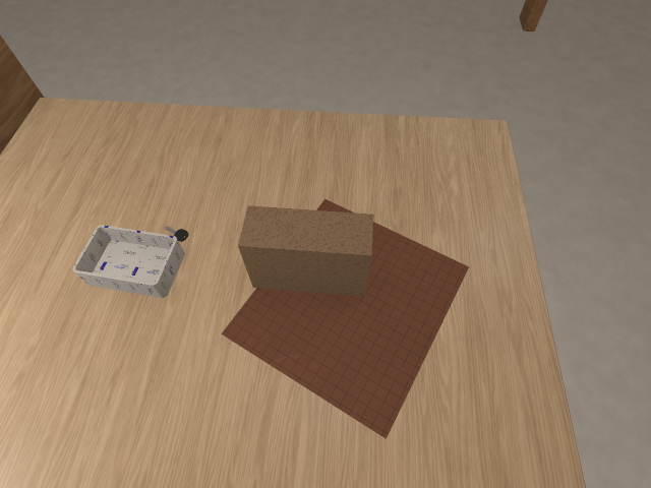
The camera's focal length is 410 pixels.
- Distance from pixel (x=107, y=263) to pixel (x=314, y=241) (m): 0.405 m
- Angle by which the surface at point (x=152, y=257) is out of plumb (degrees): 90°
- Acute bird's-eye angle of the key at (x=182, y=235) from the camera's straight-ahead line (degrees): 59°
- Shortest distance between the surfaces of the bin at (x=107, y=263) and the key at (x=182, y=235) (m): 0.017 m
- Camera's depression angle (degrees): 58°
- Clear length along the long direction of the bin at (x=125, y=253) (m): 0.143 m
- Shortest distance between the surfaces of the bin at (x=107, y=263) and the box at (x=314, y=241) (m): 0.138 m
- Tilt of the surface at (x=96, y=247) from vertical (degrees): 0°
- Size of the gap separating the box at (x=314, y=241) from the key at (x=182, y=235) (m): 0.144 m
